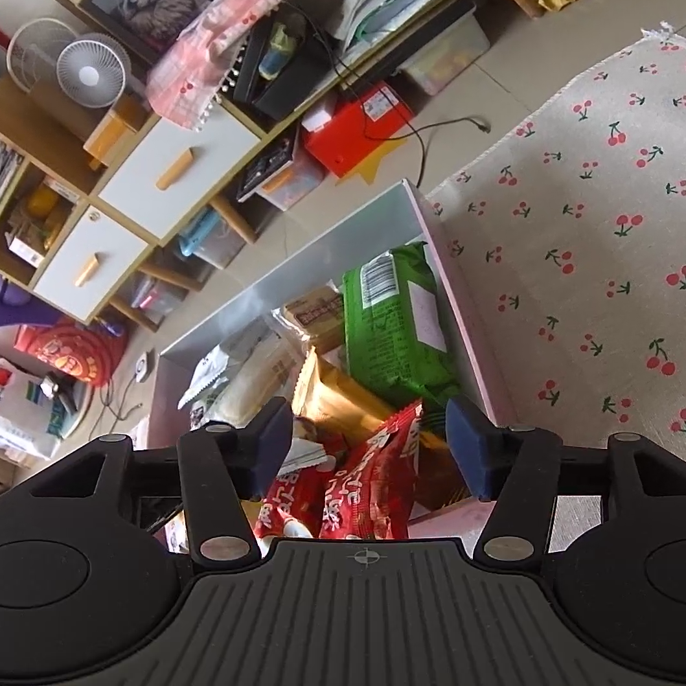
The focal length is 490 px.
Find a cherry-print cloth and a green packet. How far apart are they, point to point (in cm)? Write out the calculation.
Cherry-print cloth: pixel (670, 245), depth ≈ 20.0 cm
Green packet: pixel (397, 351), depth ≈ 22.2 cm
Difference across the image ≈ 14.1 cm
Depth difference = 22.2 − 20.0 = 2.2 cm
Total distance = √(difference across the image² + depth difference²) = √(14.1² + 2.2²) = 14.3 cm
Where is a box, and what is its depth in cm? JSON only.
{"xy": [361, 123], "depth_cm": 98.0}
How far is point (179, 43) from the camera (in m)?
0.873
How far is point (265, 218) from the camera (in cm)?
119.4
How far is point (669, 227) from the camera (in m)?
0.204
